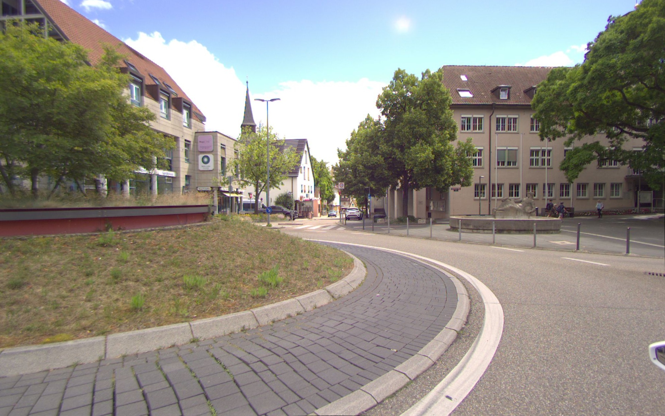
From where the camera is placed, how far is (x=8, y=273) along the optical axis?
13.6 feet

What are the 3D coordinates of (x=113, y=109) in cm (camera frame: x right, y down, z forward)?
(-564, -246, 866)

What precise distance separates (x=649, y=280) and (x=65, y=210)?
11.4 meters

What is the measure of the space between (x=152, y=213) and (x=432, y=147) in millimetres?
21896

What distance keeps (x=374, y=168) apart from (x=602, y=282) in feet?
68.0

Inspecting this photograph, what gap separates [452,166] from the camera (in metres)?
28.3

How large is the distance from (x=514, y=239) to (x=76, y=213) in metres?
15.9

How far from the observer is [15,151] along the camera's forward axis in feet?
18.0

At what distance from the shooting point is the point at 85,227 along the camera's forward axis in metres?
5.79

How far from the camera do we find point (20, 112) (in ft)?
19.0

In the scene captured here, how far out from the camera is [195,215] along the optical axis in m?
7.95

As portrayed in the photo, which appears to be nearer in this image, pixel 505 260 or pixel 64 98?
pixel 64 98

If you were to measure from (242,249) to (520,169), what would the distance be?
124 feet

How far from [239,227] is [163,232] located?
78.9 inches

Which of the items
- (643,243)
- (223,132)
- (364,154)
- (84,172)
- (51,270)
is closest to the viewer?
(51,270)

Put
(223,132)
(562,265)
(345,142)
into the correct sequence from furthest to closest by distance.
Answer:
1. (345,142)
2. (223,132)
3. (562,265)

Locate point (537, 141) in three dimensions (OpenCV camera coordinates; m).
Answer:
(21.83, -7.11, 36.77)

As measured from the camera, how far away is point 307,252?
7628 mm

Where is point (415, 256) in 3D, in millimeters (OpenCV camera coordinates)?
(2416, 1314, 10213)

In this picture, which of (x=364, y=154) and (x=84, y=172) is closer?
(x=84, y=172)

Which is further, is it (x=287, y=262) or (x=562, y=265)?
(x=562, y=265)

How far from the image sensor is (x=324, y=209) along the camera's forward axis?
79.4 meters

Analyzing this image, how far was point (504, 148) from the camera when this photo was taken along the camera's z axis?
36578mm
